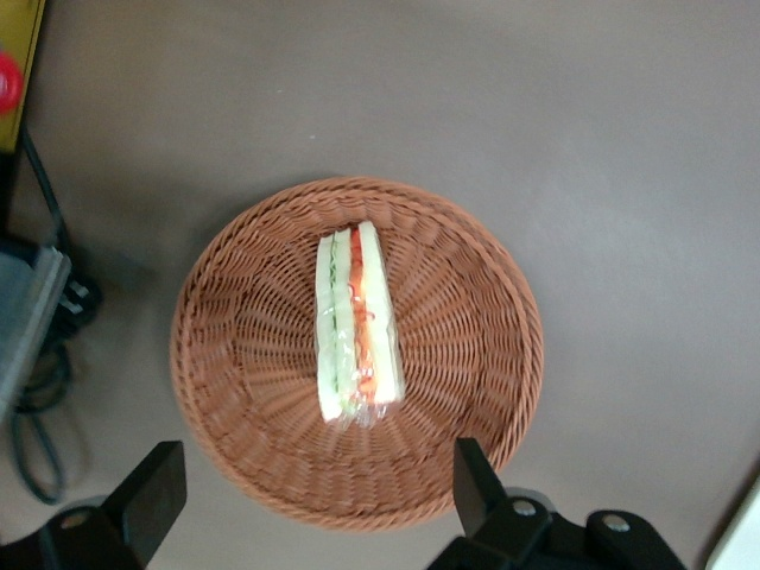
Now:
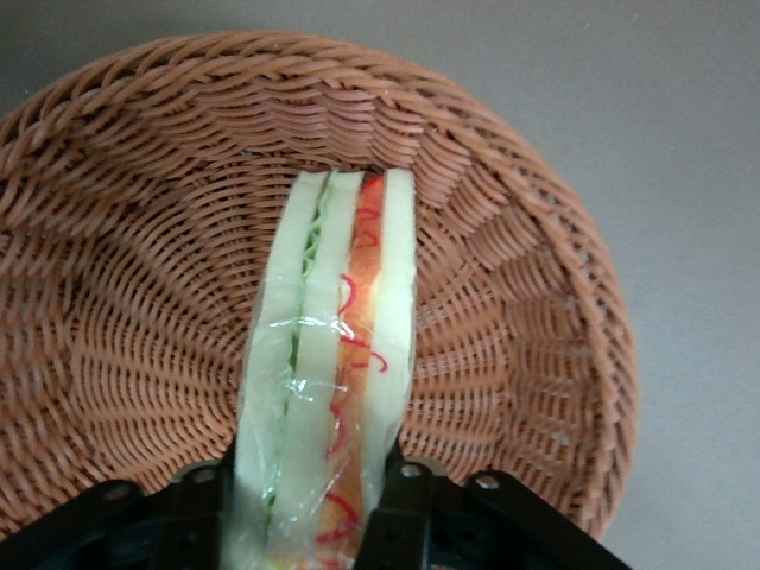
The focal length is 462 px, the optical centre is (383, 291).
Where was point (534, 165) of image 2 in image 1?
[420, 194]
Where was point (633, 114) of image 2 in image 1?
[470, 132]
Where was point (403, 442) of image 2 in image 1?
on the gripper
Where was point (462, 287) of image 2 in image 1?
[422, 261]
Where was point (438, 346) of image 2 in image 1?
[424, 296]
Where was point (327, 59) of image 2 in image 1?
[308, 193]
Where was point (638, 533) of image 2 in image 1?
[591, 352]
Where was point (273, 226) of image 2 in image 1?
[315, 273]
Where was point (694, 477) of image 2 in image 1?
[606, 307]
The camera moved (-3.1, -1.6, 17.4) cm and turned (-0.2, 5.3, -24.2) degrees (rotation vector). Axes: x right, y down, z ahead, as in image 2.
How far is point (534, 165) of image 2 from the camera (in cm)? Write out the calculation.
Same point in image 1: (420, 194)
Lens distortion: small
Without the rotation = (420, 194) rotated by (0.2, -5.3, 24.2) degrees = (415, 208)
Disparity in x = 415 - 534 = -119 px
Pixels from centre = 415 - 383 = 32 px
Depth = (focal length * move right - pixels from centre * move ahead) / disparity = (462 * (-3.1) - 32 * 17.4) / (-119) = (-1432.2 - 556.8) / (-119) = -1989 / (-119) = 16.7 cm
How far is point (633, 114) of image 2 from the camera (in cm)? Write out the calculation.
Same point in image 1: (470, 132)
Lens distortion: small
Without the rotation = (470, 132) rotated by (0.2, -5.3, 24.2) degrees = (484, 173)
Disparity in x = 484 - 633 = -149 px
Pixels from centre = 484 - 383 = 101 px
Depth = (focal length * move right - pixels from centre * move ahead) / disparity = (462 * (-3.1) - 101 * 17.4) / (-149) = (-1432.2 - 1757.4) / (-149) = -3189.6 / (-149) = 21.4 cm
